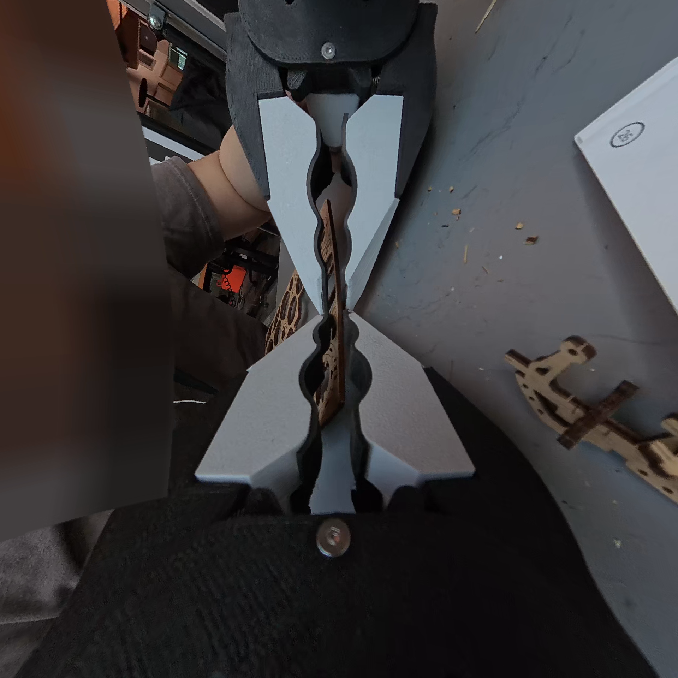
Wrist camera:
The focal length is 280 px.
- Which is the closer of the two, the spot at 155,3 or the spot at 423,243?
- The spot at 423,243
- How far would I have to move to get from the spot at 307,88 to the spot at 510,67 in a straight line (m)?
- 0.086 m
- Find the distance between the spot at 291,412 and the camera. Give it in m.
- 0.080 m
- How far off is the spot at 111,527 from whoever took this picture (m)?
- 0.055 m
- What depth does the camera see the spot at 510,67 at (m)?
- 0.117 m
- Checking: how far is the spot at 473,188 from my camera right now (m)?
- 0.121 m
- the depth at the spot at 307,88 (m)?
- 0.132 m
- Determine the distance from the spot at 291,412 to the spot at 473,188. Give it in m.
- 0.117 m
